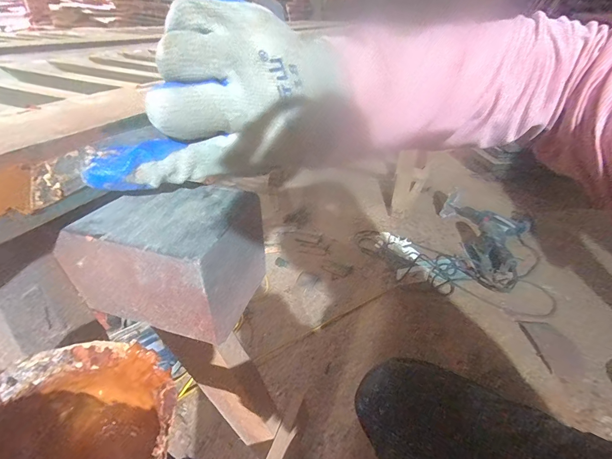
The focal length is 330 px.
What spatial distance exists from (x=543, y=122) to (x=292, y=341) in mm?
810

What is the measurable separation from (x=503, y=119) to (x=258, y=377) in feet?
1.383

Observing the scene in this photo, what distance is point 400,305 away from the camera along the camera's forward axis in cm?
101.1

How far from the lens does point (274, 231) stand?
1364mm

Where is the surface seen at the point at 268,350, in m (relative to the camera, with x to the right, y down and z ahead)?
(-0.103, 0.334, 0.902)

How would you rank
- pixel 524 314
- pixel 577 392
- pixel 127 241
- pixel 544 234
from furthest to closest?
pixel 544 234 → pixel 524 314 → pixel 577 392 → pixel 127 241

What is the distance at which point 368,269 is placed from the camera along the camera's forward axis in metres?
1.156

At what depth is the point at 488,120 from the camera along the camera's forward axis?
0.268m

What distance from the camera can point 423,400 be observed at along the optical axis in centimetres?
48.2

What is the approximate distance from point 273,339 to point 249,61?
0.873m

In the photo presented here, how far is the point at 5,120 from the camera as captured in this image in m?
0.165

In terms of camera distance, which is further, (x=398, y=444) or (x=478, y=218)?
(x=478, y=218)

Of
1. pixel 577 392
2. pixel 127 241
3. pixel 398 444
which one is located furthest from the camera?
pixel 577 392

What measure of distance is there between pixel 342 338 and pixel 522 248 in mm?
879

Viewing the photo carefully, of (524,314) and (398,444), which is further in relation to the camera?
(524,314)

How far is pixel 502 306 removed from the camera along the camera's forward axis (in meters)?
1.035

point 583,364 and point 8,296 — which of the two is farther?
point 583,364

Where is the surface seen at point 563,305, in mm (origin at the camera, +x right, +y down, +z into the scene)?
(831, 245, 1054)

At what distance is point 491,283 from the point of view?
3.621ft

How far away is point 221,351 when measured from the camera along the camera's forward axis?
14.38 inches

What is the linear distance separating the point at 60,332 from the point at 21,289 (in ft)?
0.116

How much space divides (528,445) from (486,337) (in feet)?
1.871

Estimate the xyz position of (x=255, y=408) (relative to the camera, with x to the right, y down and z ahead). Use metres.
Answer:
(-0.072, 0.256, 0.467)
